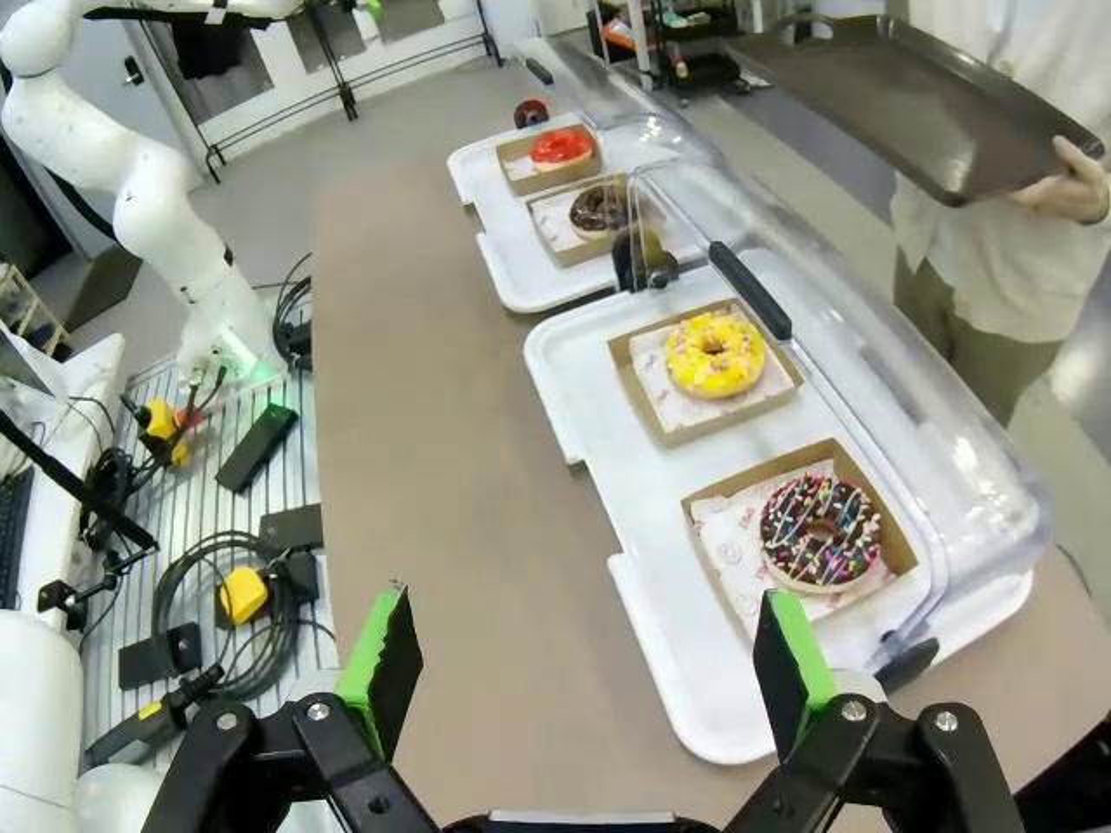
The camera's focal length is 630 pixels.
Between the chocolate donut at (820, 524) and the yellow donut at (716, 351), the one closer to the camera is the chocolate donut.
The true width of the yellow donut at (716, 351) is 3.6 inches.
The camera sees the white tray at (696, 651) at a depth of 17.1 inches.
